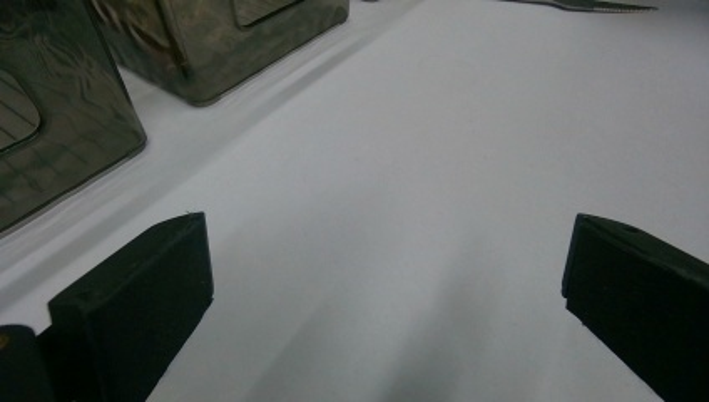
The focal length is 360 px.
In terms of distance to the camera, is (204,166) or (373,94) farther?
(373,94)

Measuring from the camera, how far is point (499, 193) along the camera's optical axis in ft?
0.586

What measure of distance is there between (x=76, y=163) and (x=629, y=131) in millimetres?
296

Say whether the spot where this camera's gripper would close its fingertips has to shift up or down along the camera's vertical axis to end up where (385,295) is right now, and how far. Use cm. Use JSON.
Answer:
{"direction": "down", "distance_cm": 3.0}

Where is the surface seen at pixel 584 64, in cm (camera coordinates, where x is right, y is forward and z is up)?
(17.1, 26.5, 10.0)

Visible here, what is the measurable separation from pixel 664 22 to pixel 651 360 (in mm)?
386

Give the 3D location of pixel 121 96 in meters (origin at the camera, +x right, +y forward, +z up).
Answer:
(-0.102, 0.158, 0.046)

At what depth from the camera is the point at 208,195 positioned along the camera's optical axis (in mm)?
166

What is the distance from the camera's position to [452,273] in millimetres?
149

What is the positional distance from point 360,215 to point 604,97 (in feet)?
0.640

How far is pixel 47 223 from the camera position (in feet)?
0.494

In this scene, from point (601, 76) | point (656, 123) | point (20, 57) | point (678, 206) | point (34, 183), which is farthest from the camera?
point (601, 76)

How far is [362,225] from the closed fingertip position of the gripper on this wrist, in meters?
0.049

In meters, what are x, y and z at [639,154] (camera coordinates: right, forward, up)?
(0.164, 0.205, 0.026)

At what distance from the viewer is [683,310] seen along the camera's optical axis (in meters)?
0.060

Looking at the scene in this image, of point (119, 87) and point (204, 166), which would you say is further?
point (204, 166)

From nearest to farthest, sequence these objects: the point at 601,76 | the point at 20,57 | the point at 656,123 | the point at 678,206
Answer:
the point at 20,57 → the point at 678,206 → the point at 656,123 → the point at 601,76

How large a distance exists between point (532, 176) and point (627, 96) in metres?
0.122

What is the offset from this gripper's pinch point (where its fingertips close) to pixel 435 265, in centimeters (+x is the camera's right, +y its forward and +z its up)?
(2.4, 3.8, -2.0)

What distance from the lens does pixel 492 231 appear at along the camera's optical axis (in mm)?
164

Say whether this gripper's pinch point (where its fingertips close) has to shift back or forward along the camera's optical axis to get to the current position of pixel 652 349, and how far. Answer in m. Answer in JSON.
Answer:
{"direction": "back", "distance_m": 0.047}

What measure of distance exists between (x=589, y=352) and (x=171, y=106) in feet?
0.752

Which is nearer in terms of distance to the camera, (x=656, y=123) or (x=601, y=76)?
(x=656, y=123)

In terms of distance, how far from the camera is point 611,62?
269 mm

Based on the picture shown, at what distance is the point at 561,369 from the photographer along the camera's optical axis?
0.127 metres

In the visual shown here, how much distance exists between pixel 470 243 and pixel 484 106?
0.104 metres

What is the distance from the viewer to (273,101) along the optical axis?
212 mm
